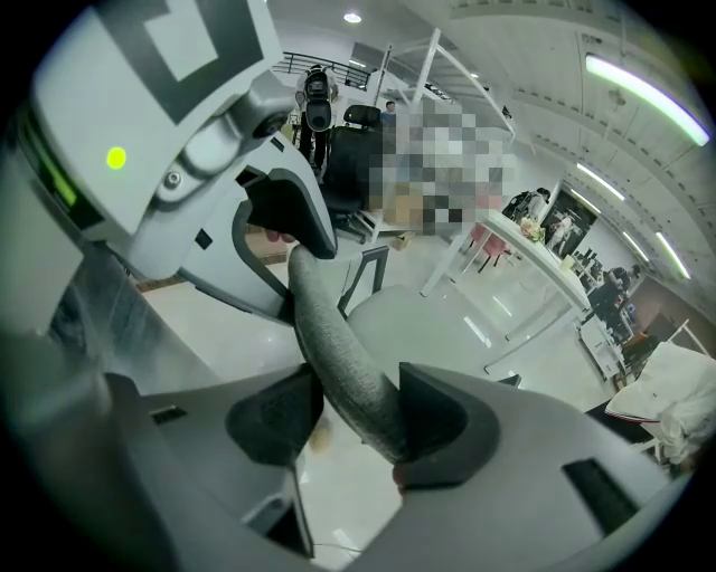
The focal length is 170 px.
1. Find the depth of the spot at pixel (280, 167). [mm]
94 mm, roughly.
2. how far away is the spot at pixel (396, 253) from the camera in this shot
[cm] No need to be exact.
Maybe 173 cm.
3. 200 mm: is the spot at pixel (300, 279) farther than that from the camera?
no
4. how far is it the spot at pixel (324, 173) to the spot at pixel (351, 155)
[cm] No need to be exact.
Roughly 31 cm.
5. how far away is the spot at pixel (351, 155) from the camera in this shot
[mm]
I'd say 1309 mm.
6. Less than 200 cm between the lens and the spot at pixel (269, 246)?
yes
